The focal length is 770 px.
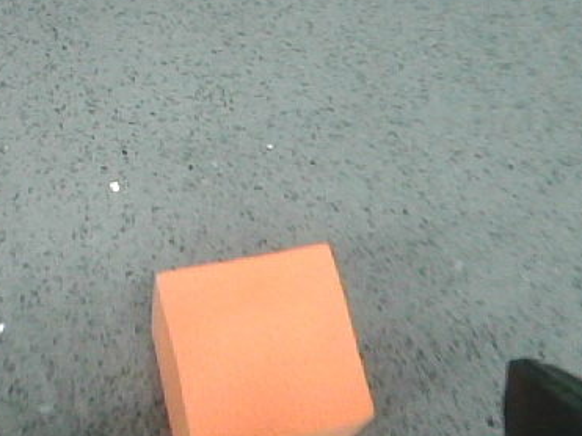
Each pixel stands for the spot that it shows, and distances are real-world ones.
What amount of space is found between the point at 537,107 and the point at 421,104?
5.7 centimetres

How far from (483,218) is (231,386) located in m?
0.163

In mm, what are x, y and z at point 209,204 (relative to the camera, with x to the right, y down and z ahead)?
(-35, -6, 325)

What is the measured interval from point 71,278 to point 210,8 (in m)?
0.152

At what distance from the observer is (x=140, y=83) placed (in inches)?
13.58

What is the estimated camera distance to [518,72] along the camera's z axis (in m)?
0.387

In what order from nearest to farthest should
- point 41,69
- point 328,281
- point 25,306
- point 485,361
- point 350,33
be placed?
point 328,281
point 25,306
point 485,361
point 41,69
point 350,33

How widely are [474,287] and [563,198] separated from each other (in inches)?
2.59

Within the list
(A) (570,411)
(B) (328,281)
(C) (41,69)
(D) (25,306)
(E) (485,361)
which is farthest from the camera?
(C) (41,69)

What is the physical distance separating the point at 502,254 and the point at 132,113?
6.79 inches

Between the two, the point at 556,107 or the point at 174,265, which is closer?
the point at 174,265

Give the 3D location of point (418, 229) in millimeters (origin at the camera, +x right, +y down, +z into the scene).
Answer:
(55, 5, 338)

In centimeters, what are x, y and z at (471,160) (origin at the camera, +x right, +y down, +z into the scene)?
(8.2, -2.6, 35.9)

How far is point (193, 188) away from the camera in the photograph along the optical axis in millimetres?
327

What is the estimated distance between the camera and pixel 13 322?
28.7 centimetres

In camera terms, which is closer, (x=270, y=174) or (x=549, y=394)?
(x=549, y=394)

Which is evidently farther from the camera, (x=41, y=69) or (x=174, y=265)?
(x=41, y=69)

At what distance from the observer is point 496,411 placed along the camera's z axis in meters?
0.308

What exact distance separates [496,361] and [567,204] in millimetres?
86

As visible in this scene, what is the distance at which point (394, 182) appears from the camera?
1.137ft

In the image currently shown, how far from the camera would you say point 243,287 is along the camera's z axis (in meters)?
0.245

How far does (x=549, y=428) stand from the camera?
0.098 m

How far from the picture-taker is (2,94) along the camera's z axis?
32.9 cm
